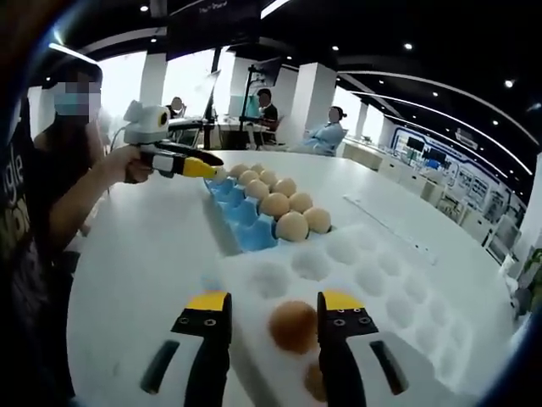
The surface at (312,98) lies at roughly 3.653 metres from the camera.
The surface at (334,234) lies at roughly 0.236 metres from the camera.
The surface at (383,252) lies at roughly 0.219 metres from the camera.
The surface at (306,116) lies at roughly 3.841 metres from the camera.
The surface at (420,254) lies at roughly 0.276 metres from the camera.
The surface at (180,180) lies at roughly 0.386 metres from the camera.
